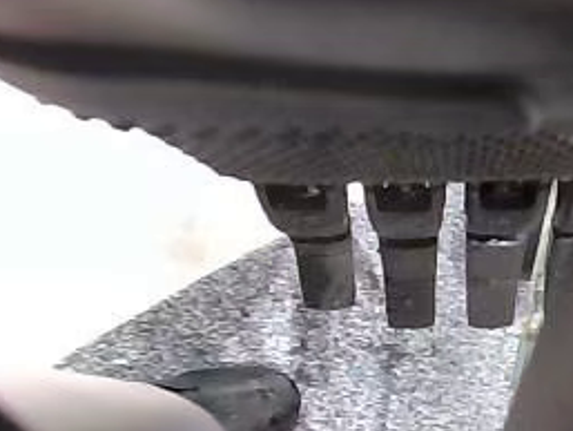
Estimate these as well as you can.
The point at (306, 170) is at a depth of 8 cm.
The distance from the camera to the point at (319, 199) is 13 cm.
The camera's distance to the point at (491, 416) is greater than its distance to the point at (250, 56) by 51 cm.
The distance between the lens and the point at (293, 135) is 7 cm.
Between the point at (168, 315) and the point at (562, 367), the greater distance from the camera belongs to the point at (168, 315).
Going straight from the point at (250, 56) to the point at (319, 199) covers 7 cm.
